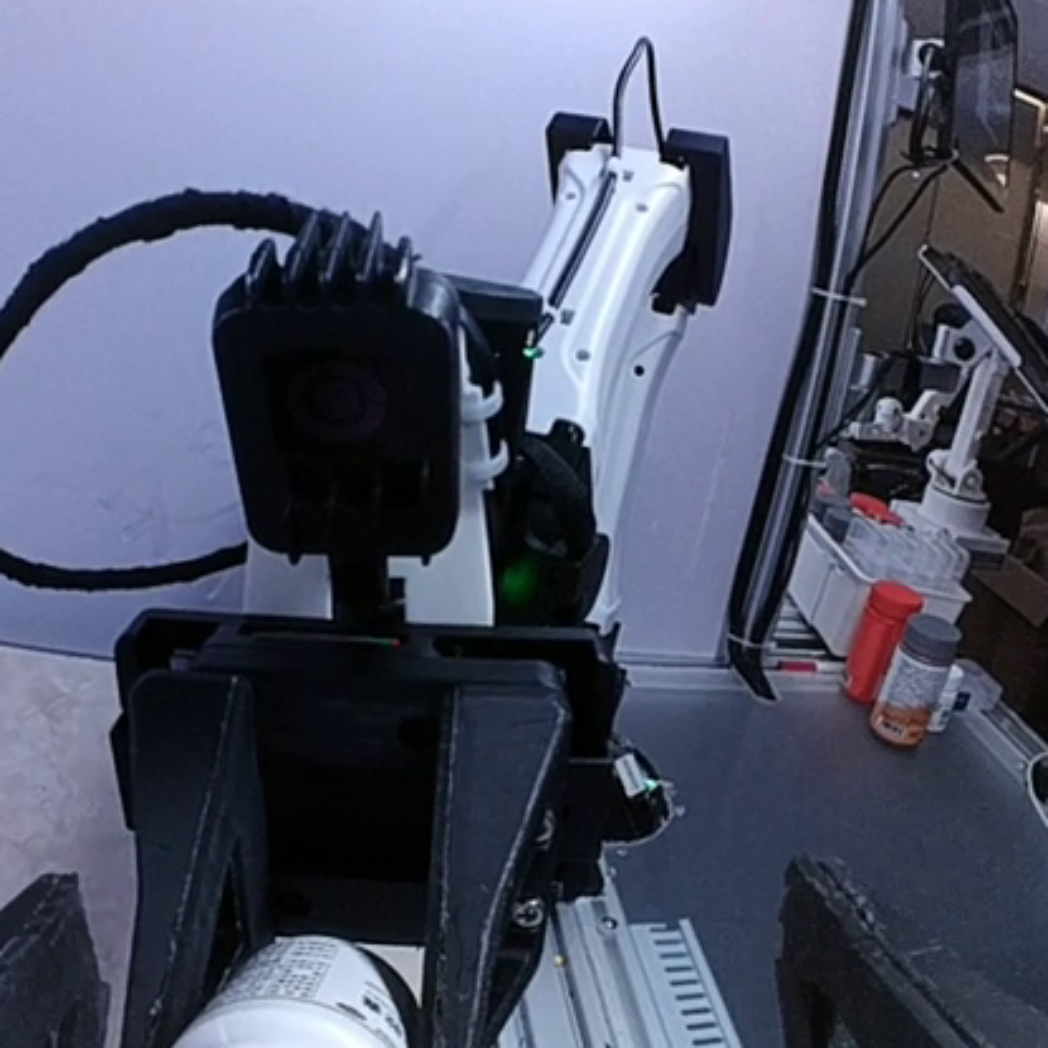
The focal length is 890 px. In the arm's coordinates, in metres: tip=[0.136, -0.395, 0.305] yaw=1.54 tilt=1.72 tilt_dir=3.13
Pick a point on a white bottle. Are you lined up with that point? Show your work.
White bottle: pixel (309, 1016)
Going straight down, the gripper lands at: (417, 1035)
Gap right in the image ~ -0.014 m
Gap up in the image ~ -0.004 m
Image right, in the arm's axes = (cos(yaw), sin(yaw)) = (cos(1.54), sin(1.54)) = (0.031, 1.000)
Image up, in the arm's axes = (-sin(yaw), cos(yaw)) = (-1.000, 0.031)
Move = gap right * image right + gap up * image up = -0.014 * (0.031, 1.000) + (-0.004) * (-1.000, 0.031) = (0.004, -0.014) m
Goal = tip + move = (0.136, -0.395) + (0.004, -0.014) = (0.140, -0.409) m
Distance to move = sqrt(0.004**2 + (-0.014)**2) = 0.015 m
Lined up (within 0.02 m)? 0.015 < 0.02, so yes
